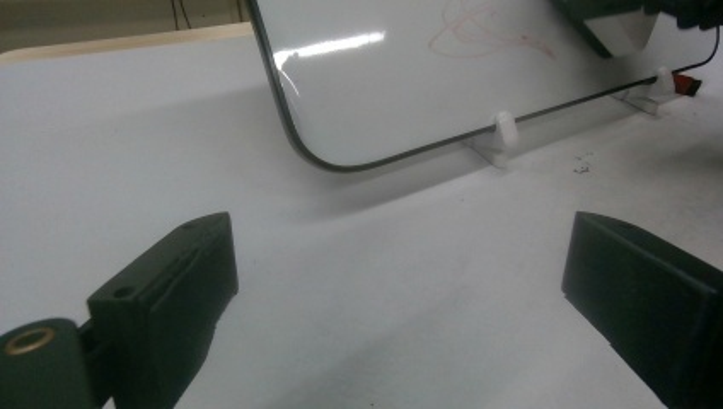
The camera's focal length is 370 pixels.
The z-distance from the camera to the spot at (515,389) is 14.5 cm.
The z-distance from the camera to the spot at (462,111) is 21.7 cm.
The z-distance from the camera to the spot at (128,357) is 6.1 cm.
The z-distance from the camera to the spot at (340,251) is 19.0 cm.
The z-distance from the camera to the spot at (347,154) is 18.9 cm.
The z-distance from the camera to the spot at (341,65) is 18.9 cm.
